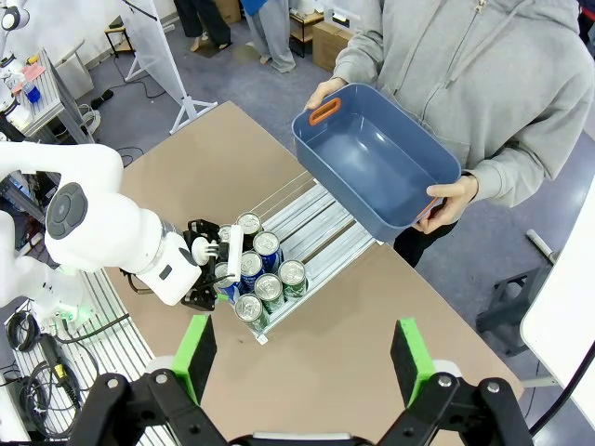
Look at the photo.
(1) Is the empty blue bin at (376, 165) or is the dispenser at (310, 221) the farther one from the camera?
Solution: The dispenser.
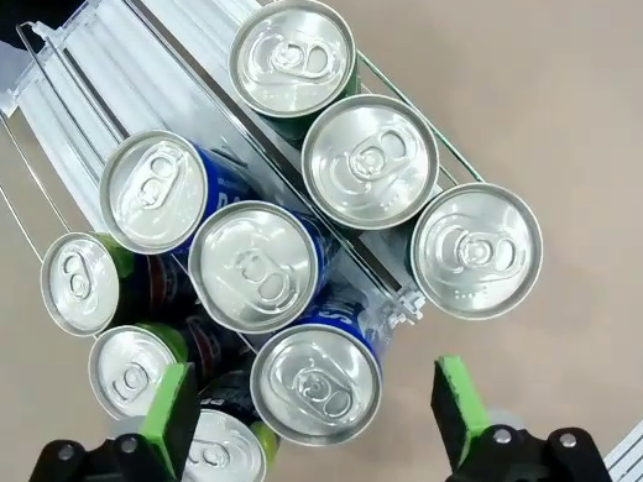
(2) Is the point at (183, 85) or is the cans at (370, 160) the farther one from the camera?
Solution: The point at (183, 85).
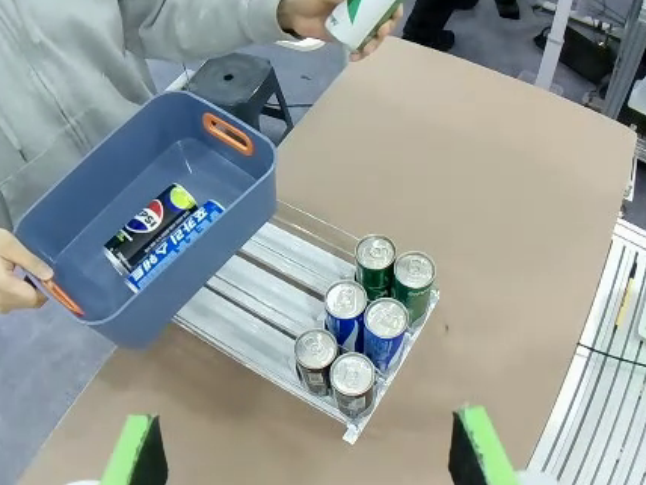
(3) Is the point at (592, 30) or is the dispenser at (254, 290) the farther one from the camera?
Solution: The point at (592, 30).
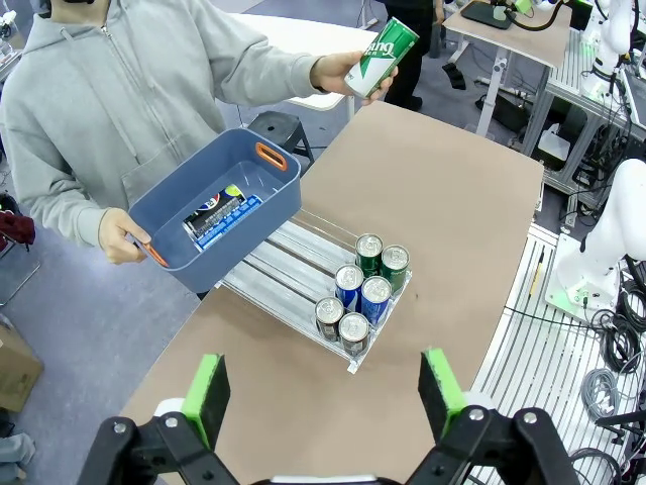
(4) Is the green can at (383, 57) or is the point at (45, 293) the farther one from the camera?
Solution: The point at (45, 293).
